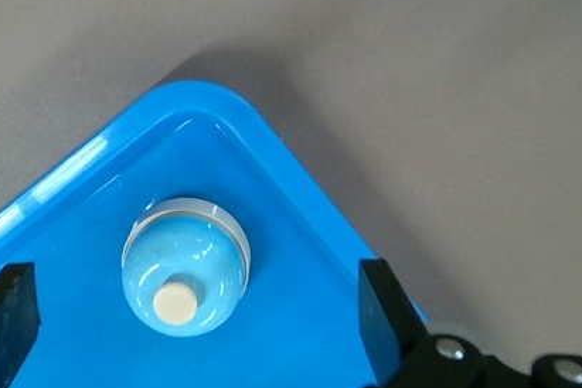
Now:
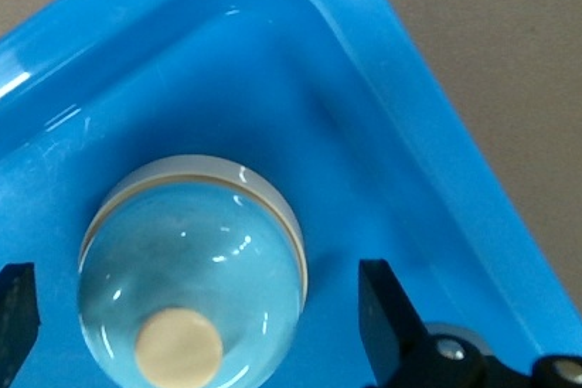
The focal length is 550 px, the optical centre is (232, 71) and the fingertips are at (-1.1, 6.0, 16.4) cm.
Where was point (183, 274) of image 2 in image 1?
[176, 265]
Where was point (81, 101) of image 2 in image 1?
[115, 174]
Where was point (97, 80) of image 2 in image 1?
[122, 163]
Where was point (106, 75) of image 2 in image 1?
[127, 160]
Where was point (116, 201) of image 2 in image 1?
[140, 227]
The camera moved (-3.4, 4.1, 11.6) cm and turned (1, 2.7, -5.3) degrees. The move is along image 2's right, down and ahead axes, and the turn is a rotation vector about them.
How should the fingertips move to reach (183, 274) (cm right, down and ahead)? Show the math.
Match in image 1: (176, 265)
Lens distortion: small
Without the rotation = (176, 265) rotated by (-1, -2.7, 5.3) degrees = (131, 270)
Disparity in x = 131 - 183 = -52 px
Pixels from centre = 131 - 232 = -101 px
Depth = (focal length * move right - pixels from centre * move ahead) / disparity = (550 * (-3.4) - (-101) * 11.6) / (-52) = (-1870 - (-1171.6)) / (-52) = -698.4 / (-52) = 13.4 cm
Right of the camera = (x - centre x) * depth / focal length = (183 - 232) * 13.4 / 550 = -1.2 cm
Down from the camera = (y - centre y) * depth / focal length = (274 - 71) * 13.4 / 550 = 4.9 cm
From the fingertips = (right, down, depth) - fingertips = (-1.2, 4.9, 13.4) - (-1.1, 6.0, 16.4) = (-0.1, -1.1, -3.0) cm
Between the fingers? maybe
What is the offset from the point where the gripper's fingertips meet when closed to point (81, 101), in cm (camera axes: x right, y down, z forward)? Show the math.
Match in image 1: (115, 174)
Lens distortion: small
Without the rotation = (115, 174) rotated by (-1, -2.7, 5.3) degrees = (78, 173)
Disparity in y = 173 - 101 = 72 px
Pixels from centre = 173 - 71 = 102 px
Depth = (focal length * move down - pixels from centre * move ahead) / disparity = (550 * 4.1 - 102 * 11.6) / 72 = (2255 - 1183.2) / 72 = 1071.8 / 72 = 14.9 cm
Right of the camera = (x - centre x) * depth / focal length = (81 - 232) * 14.9 / 550 = -4.1 cm
Down from the camera = (y - centre y) * depth / focal length = (101 - 71) * 14.9 / 550 = 0.8 cm
From the fingertips = (right, down, depth) - fingertips = (-4.1, 0.8, 14.9) - (-1.1, 6.0, 16.4) = (-3.0, -5.2, -1.5) cm
Between the fingers? no
